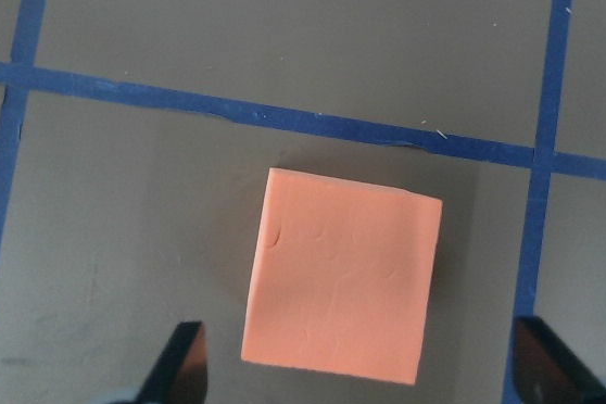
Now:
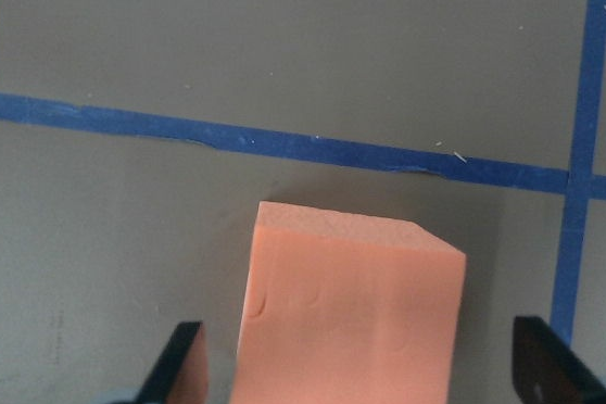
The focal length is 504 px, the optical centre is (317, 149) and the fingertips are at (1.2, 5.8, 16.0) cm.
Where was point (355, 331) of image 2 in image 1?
[352, 259]
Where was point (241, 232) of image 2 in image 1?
[253, 194]
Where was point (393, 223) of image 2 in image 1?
[385, 187]
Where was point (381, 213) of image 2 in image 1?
[374, 180]
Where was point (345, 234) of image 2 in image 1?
[345, 184]
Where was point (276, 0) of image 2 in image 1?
out of view
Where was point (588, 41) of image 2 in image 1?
[551, 38]
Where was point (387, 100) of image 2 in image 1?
[380, 84]
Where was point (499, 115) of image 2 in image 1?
[475, 99]
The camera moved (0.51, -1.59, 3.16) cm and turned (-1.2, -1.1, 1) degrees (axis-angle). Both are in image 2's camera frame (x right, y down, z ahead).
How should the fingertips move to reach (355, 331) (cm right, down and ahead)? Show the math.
Same point in image 1: (352, 259)
Lens distortion: small
Without the rotation = (352, 259) rotated by (1.2, 1.1, -1) degrees = (363, 247)
Disparity in y = 247 - 331 = -84 px
Pixels from centre = 247 - 149 = 98 px
Depth = (focal length * move down - pixels from centre * move ahead) / disparity = (504 * (-1.59) - 98 * 3.16) / (-84) = (-801.36 - 309.68) / (-84) = -1111.04 / (-84) = 13.2 cm
Right of the camera = (x - centre x) * depth / focal length = (355 - 317) * 13.2 / 504 = 1.0 cm
Down from the camera = (y - centre y) * depth / focal length = (331 - 149) * 13.2 / 504 = 4.8 cm
From the fingertips = (right, down, depth) - fingertips = (1.0, 4.8, 13.2) - (1.2, 5.8, 16.0) = (-0.2, -1.0, -2.8) cm
Between the fingers? maybe
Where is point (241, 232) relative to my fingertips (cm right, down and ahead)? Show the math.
Same point in image 1: (253, 194)
Lens distortion: small
Without the rotation = (253, 194) rotated by (1.2, 1.1, -1) degrees = (264, 184)
Disparity in y = 184 - 232 = -48 px
Pixels from centre = 184 - 149 = 35 px
Depth = (focal length * move down - pixels from centre * move ahead) / disparity = (504 * (-1.59) - 35 * 3.16) / (-48) = (-801.36 - 110.6) / (-48) = -911.96 / (-48) = 19.0 cm
Right of the camera = (x - centre x) * depth / focal length = (241 - 317) * 19.0 / 504 = -2.9 cm
Down from the camera = (y - centre y) * depth / focal length = (232 - 149) * 19.0 / 504 = 3.1 cm
From the fingertips = (right, down, depth) - fingertips = (-2.9, 3.1, 19.0) - (1.2, 5.8, 16.0) = (-4.1, -2.7, 3.0) cm
Between the fingers? no
